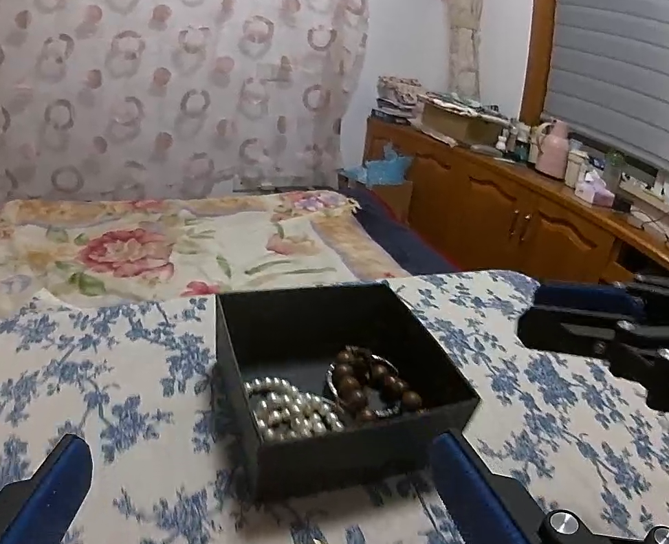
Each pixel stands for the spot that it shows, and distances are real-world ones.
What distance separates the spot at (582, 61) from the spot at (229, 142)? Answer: 1.79 metres.
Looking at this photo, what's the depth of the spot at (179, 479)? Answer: 0.20 metres.
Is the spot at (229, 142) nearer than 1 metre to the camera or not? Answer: No.
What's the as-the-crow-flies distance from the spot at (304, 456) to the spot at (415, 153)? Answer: 1.98 metres.
